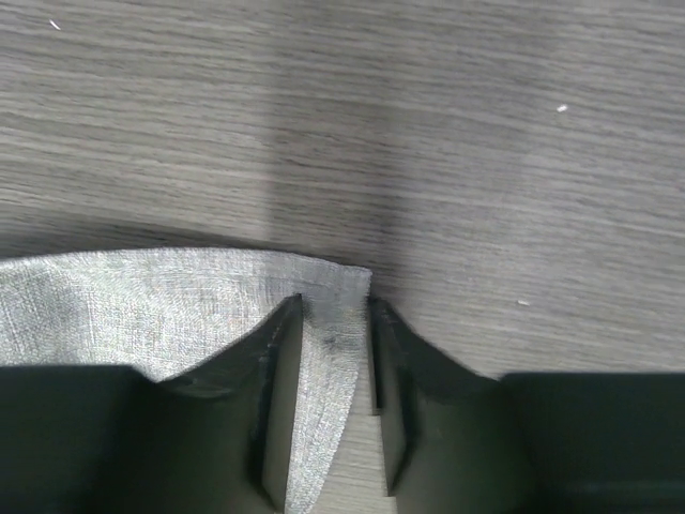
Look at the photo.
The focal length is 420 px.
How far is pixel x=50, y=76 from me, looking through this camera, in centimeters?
13.1 cm

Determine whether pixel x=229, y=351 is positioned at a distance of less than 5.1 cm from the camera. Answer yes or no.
No

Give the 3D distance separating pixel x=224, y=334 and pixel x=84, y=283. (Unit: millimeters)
53 mm

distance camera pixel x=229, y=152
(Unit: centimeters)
13.5 cm

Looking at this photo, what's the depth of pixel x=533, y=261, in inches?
5.5 in

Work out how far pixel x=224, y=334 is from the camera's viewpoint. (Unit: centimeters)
15.7 cm

